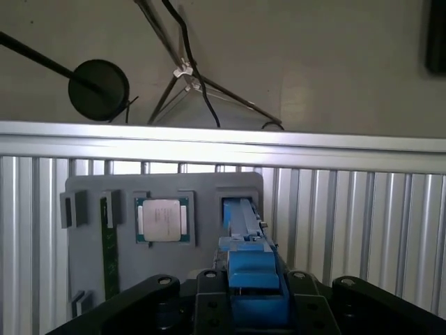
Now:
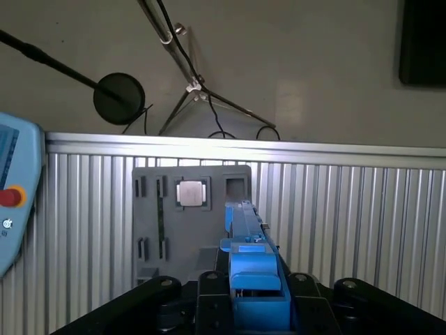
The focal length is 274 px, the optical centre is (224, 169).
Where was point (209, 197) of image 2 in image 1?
[192, 227]
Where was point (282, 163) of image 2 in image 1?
[313, 169]
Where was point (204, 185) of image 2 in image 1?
[184, 207]
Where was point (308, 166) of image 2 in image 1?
[356, 174]
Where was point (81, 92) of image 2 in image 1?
[56, 84]
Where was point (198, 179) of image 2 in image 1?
[175, 197]
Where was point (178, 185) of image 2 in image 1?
[140, 207]
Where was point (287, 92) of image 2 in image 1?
[295, 82]
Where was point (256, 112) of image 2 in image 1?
[258, 106]
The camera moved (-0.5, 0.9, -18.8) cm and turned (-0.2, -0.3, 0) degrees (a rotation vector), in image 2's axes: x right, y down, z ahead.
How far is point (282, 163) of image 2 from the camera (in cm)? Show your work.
Match in image 1: (313, 169)
Lens distortion: small
Without the rotation = (313, 169) rotated by (0.2, 0.3, 0) degrees = (315, 168)
Parallax in x = 315 - 282 = 33 px
Pixels from centre = 315 - 224 = 91 px
Depth = (focal length · move right - pixels from centre · move ahead) / parallax = (274 · (-0.5) - 91 · (-18.8)) / 33 = (-137 - (-1710.8)) / 33 = 1573.8 / 33 = 47.7 cm
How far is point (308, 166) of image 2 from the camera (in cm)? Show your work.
Match in image 1: (356, 174)
Lens distortion: small
Without the rotation = (356, 174) rotated by (0.2, 0.3, 0) degrees = (358, 173)
Parallax in x = 358 - 308 = 50 px
Pixels from centre = 358 - 224 = 134 px
Depth = (focal length · move right - pixels from centre · move ahead) / parallax = (274 · (-0.5) - 134 · (-18.8)) / 50 = (-137 - (-2519.2)) / 50 = 2382.2 / 50 = 47.6 cm
